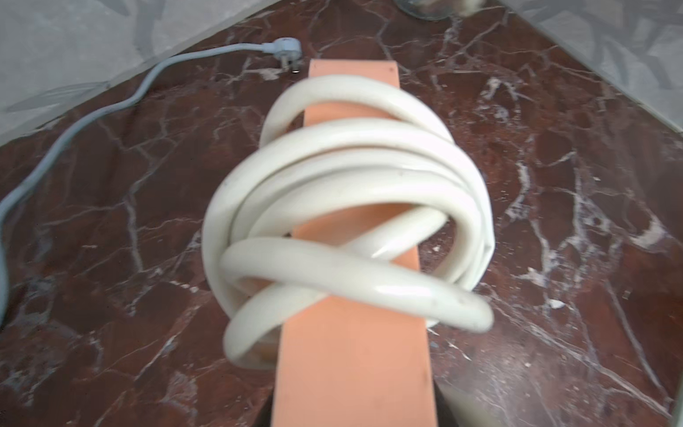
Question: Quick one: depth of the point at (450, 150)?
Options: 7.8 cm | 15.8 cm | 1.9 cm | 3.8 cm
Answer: 7.8 cm

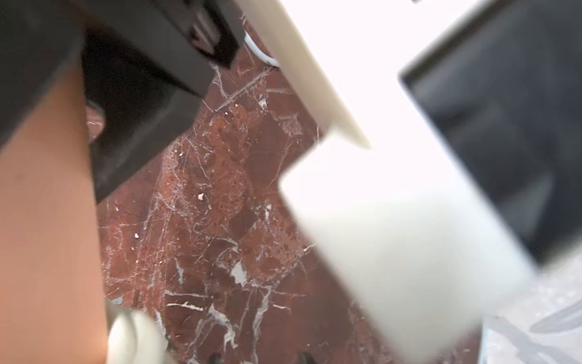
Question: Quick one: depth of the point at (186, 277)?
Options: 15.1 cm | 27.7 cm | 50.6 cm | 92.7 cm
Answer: 27.7 cm

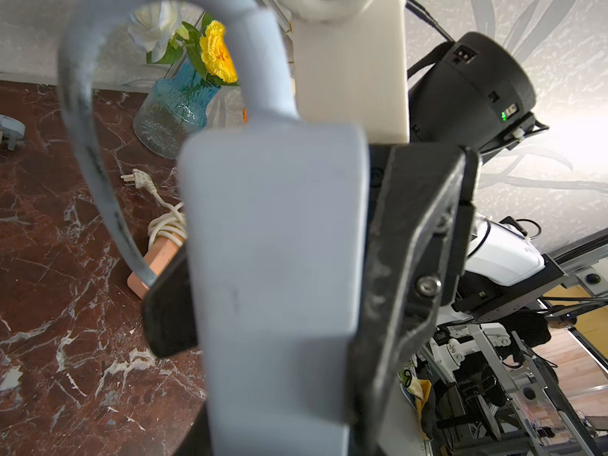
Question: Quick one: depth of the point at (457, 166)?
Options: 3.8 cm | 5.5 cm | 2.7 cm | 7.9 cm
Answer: 7.9 cm

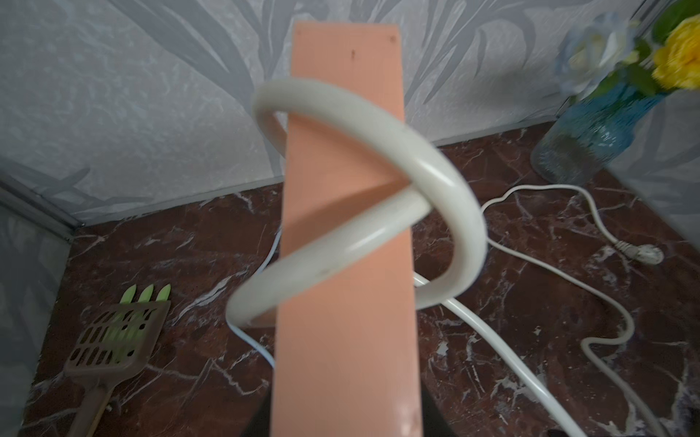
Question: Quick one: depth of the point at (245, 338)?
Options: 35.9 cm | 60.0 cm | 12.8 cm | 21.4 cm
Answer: 35.9 cm

